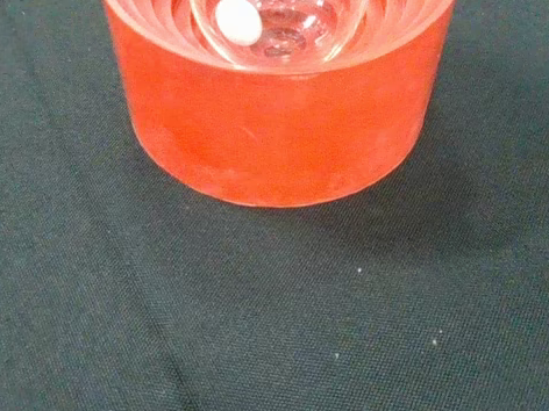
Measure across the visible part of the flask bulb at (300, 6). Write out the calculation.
Actual span ≈ 4.7 cm
Endpoints: (191, 6), (366, 6)
Span in pixels = 366 − 191 = 175 px
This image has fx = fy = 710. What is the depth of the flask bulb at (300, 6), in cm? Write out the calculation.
Depth = focal length × actual span / span in pixels = 710 × 4.7 / 175 = 19.1 cm
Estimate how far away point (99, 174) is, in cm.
20.6
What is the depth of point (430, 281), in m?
0.18
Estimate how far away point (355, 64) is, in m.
0.16
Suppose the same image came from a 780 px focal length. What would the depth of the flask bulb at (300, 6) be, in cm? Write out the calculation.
Depth = focal length × actual span / span in pixels = 780 × 4.7 / 175 = 20.9 cm
